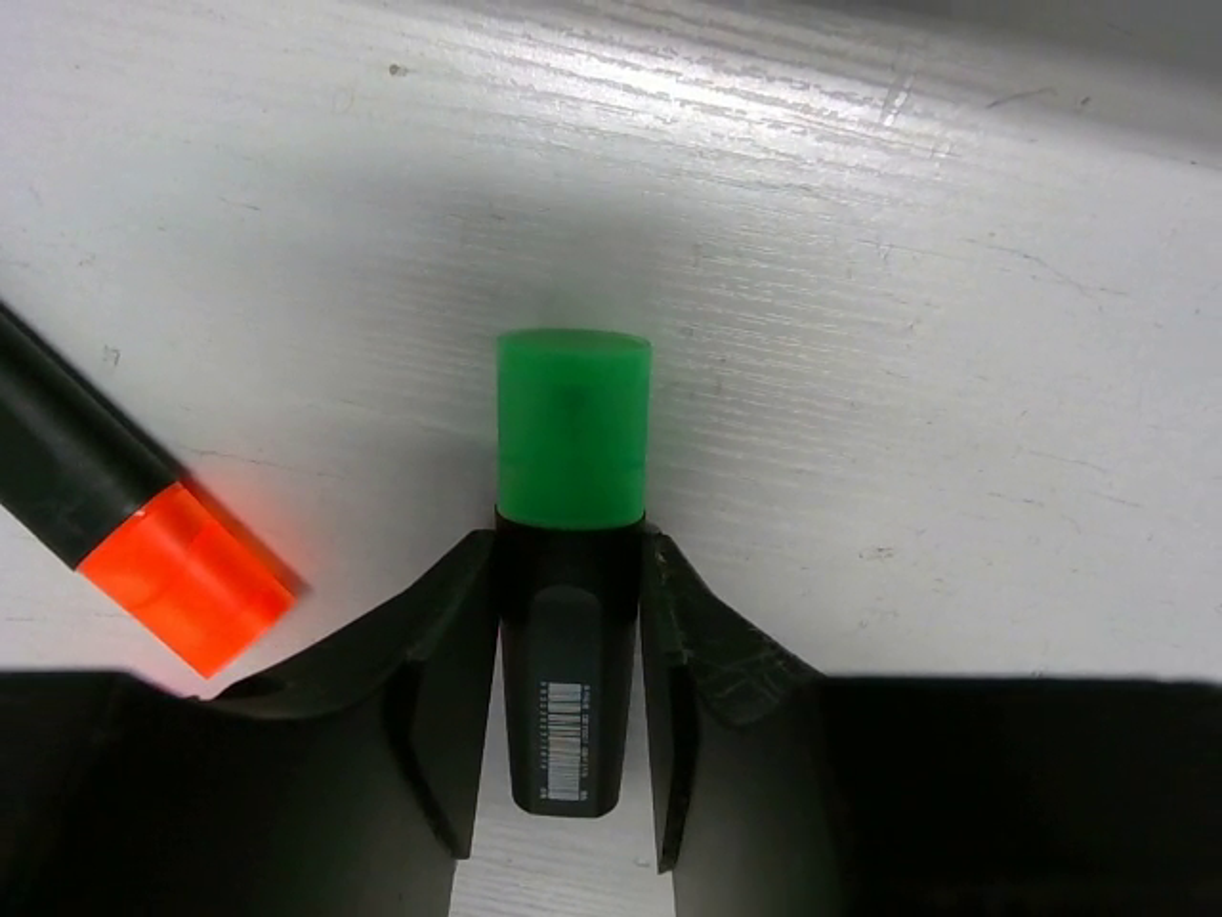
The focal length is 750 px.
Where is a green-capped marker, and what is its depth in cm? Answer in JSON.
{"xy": [575, 386], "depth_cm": 12.0}
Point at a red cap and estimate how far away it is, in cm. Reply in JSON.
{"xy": [172, 564], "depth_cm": 13.7}
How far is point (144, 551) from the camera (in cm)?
13.5
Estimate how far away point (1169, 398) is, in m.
0.14
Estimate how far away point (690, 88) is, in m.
0.12
